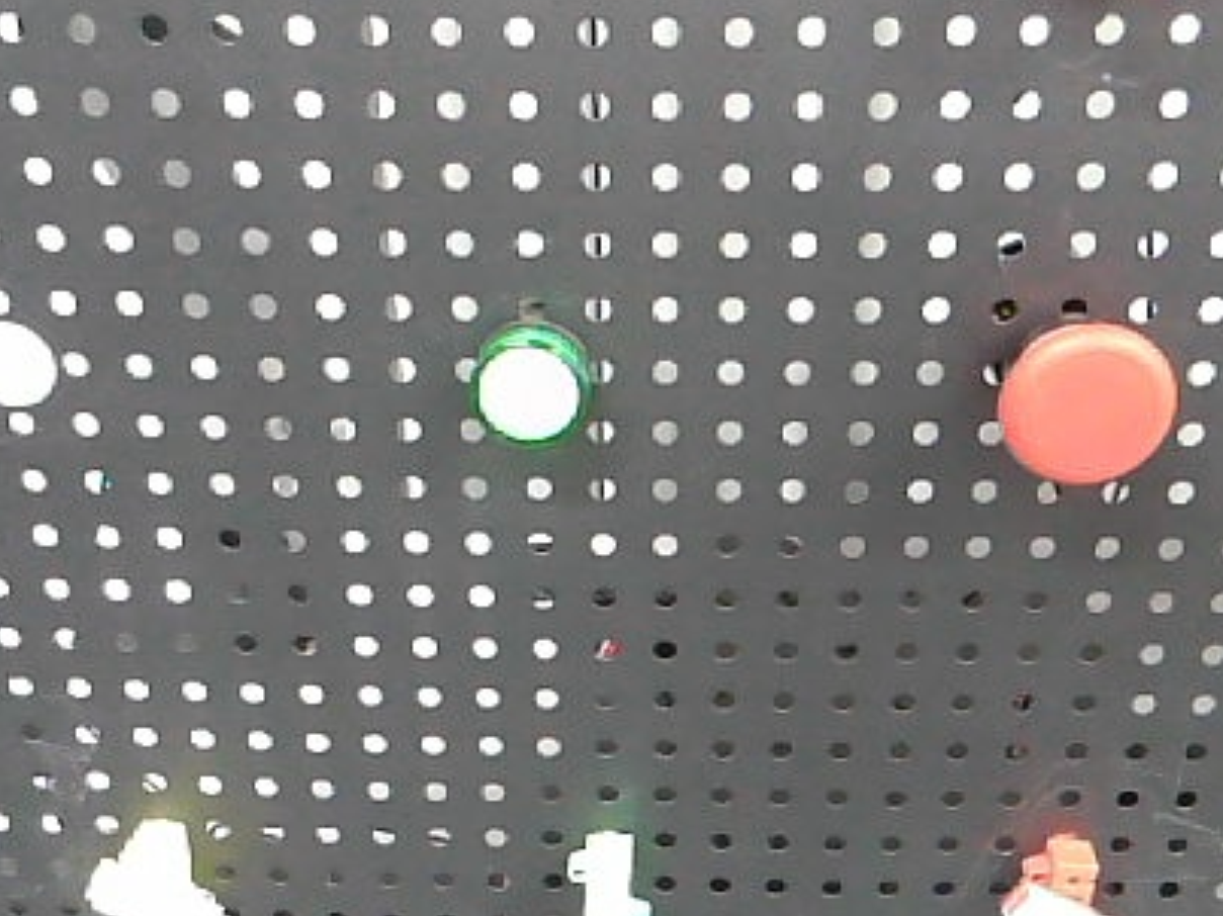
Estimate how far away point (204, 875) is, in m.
0.430
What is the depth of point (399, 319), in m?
0.352
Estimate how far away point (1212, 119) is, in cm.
32.9
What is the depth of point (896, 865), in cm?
41.9
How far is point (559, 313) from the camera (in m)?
0.351
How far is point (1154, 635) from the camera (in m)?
0.387
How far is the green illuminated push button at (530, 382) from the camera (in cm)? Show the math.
Endpoints: (471, 382), (590, 382)
Physical size ≈ 2.8 cm
Size in pixels = 590 − 471 = 119 px
Focal length ≈ 1490 px
Depth = focal length × physical size / size in pixels = 1490 × 2.8 / 119 = 35.1 cm
